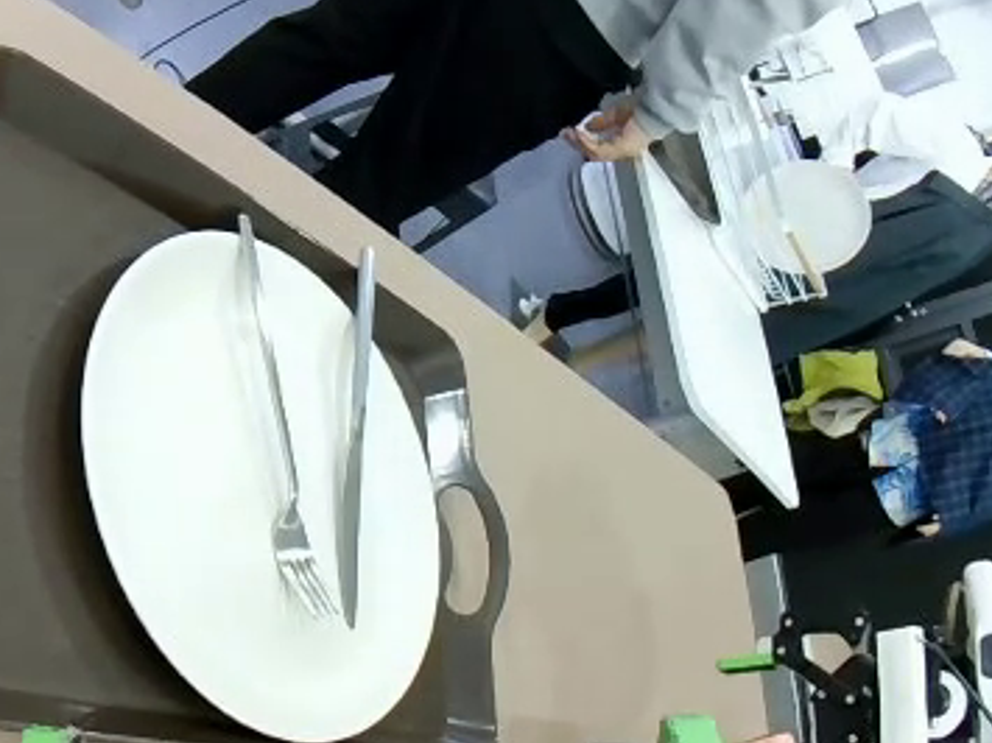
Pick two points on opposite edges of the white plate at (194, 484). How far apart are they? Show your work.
Actual span ≈ 25.1 cm
Edge pixels: (177, 239), (343, 738)
Apparent span = √((343 − 177)² + (738 − 239)²) = 526 px
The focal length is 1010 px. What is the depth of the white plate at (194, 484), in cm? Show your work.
Distance = focal length × actual span ÷ apparent span = 1010 × 25.1 ÷ 526 = 48.2 cm
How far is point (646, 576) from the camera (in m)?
0.919
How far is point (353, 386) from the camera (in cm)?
56.4
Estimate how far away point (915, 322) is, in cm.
422.6
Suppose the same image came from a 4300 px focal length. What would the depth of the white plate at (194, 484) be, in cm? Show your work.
Distance = focal length × actual span ÷ apparent span = 4300 × 25.1 ÷ 526 = 205.2 cm
